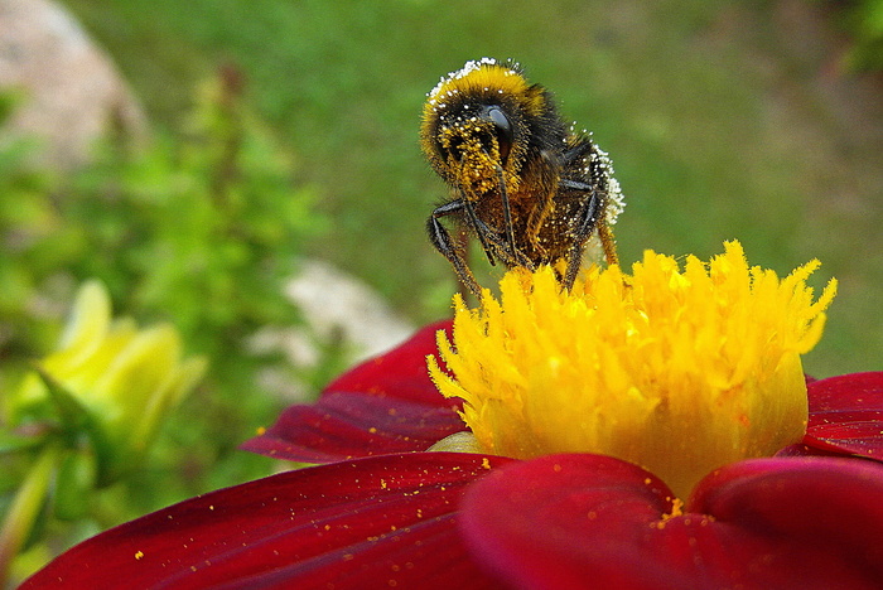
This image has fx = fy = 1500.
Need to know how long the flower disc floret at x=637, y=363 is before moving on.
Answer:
Tip to tip, the flower disc floret at x=637, y=363 measures about 0.8 in.
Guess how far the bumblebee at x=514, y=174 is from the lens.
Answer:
The bumblebee at x=514, y=174 has a depth from the camera of 3.6 in.
